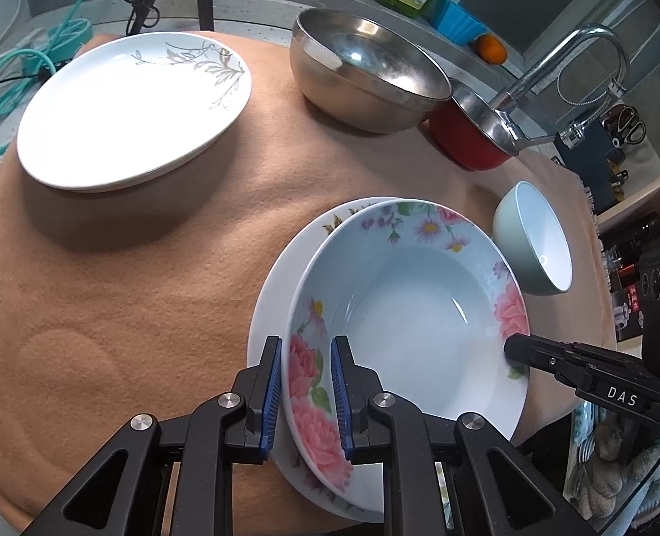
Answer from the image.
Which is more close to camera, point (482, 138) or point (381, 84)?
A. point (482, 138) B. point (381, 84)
B.
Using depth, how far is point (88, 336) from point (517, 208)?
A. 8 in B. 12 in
B.
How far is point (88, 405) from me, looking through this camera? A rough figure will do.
4 in
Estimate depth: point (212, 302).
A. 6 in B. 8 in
A.
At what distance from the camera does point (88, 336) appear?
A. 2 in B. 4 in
B.
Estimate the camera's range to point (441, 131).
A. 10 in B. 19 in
A.
